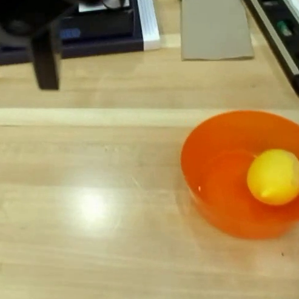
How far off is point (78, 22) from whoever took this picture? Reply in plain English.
Roughly 45.8 centimetres from the viewpoint.
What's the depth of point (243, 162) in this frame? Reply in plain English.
I'd say 38.2 centimetres.
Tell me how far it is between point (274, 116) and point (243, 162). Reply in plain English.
approx 4.5 centimetres
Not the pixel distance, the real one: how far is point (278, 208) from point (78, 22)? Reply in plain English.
Best guess: 26.7 centimetres.
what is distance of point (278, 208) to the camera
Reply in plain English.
That's 35.3 centimetres.
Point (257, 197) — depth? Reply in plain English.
34.6 centimetres from the camera.
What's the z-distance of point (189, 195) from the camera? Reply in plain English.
Depth: 37.4 centimetres.
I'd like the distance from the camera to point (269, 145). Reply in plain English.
About 38.1 centimetres.
